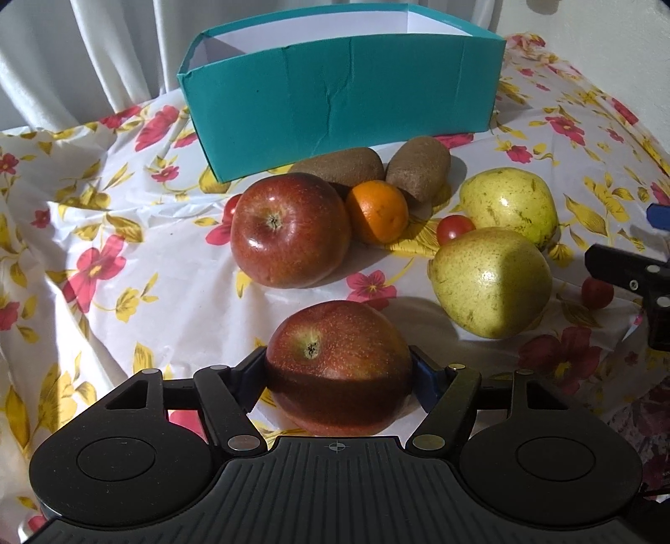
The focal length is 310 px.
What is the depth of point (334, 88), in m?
0.211
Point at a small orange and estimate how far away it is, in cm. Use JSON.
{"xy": [375, 204], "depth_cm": 18.2}
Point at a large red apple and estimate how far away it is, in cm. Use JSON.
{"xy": [338, 359], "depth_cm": 10.9}
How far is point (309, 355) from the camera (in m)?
0.113
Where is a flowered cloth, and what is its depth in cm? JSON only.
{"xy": [122, 278], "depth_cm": 21.0}
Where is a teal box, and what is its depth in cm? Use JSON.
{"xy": [282, 87], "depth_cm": 19.9}
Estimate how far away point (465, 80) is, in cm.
22.7
